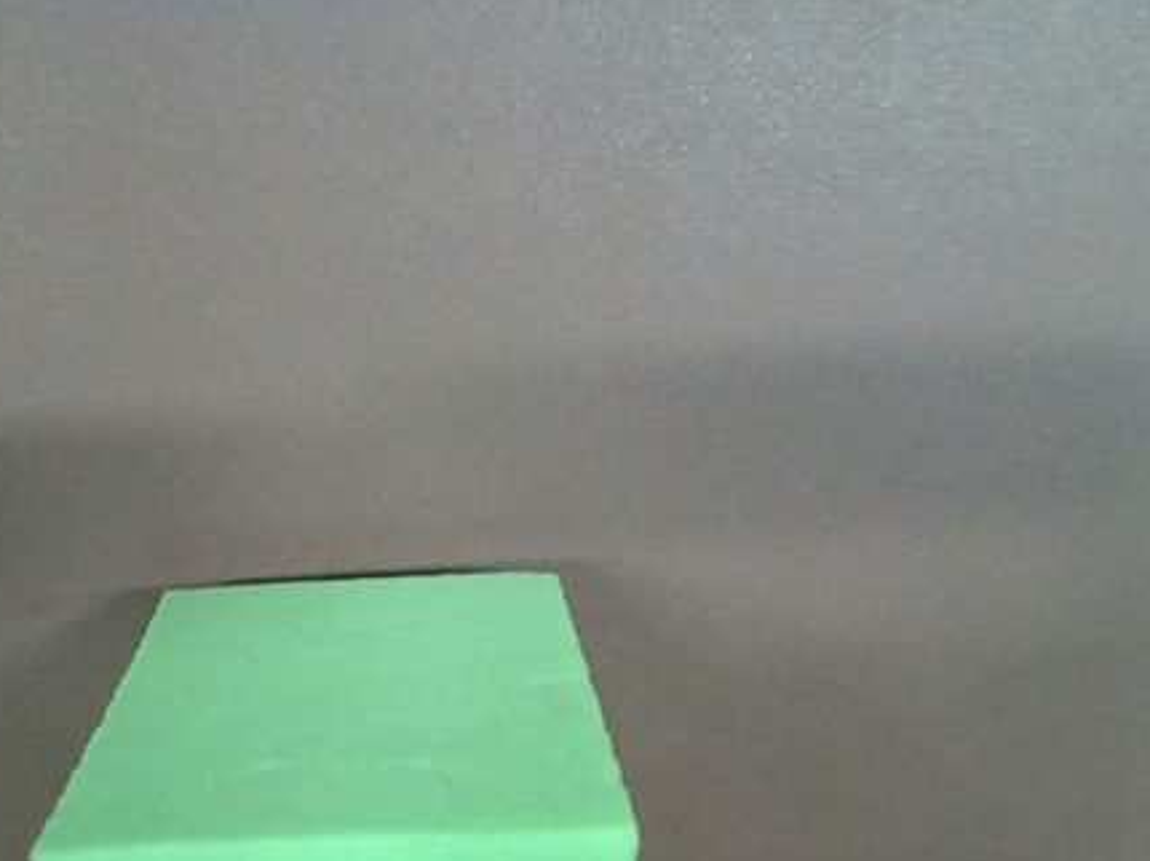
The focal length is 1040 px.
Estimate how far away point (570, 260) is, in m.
0.165
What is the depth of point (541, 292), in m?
0.166
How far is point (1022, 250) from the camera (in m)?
0.171
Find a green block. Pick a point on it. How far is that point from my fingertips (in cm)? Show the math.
Where the fingertips would meet: pixel (369, 830), depth ≈ 16.4 cm
Green block: pixel (338, 848), depth ≈ 10.2 cm
Ahead = object depth - fingertip depth = 10.2 - 16.4 = -6.2 cm
Right of the fingertips ≈ 0.1 cm
Down from the fingertips ≈ -2.1 cm
Total distance = √(ahead² + right² + down²) = √((-6.2)² + 0.1² + (-2.1)²) = 6.5 cm
